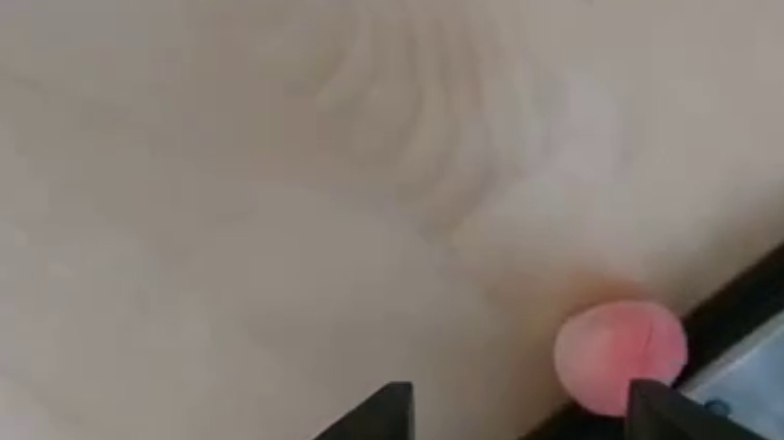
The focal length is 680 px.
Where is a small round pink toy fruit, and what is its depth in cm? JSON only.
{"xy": [621, 342], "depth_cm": 17.2}
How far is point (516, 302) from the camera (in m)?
0.188
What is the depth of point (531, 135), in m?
0.163
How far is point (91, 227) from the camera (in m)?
0.148
